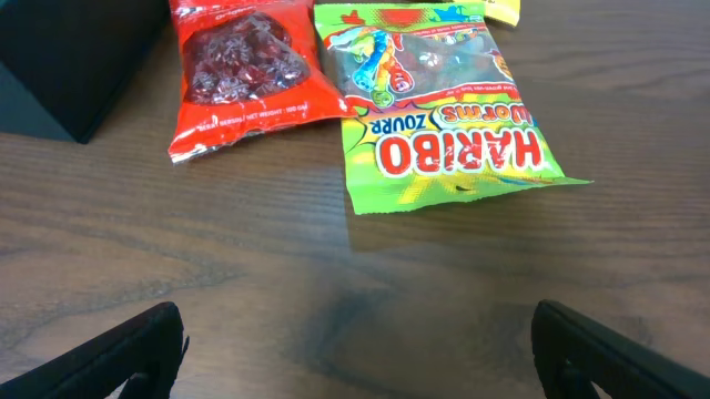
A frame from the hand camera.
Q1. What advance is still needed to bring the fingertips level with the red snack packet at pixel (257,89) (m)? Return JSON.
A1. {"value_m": 0.152}

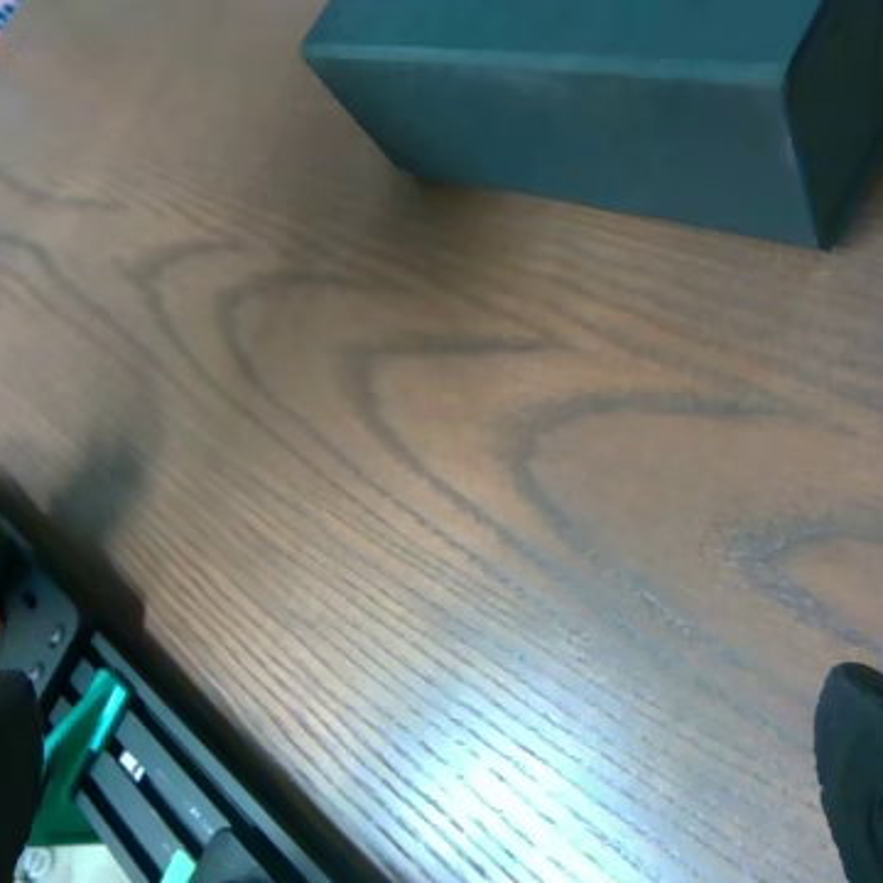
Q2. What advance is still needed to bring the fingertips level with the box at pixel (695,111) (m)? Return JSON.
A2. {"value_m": 0.172}

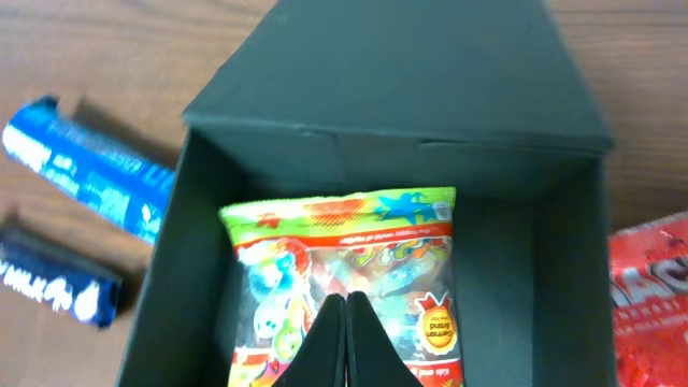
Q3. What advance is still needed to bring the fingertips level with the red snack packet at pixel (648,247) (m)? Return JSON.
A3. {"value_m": 0.085}

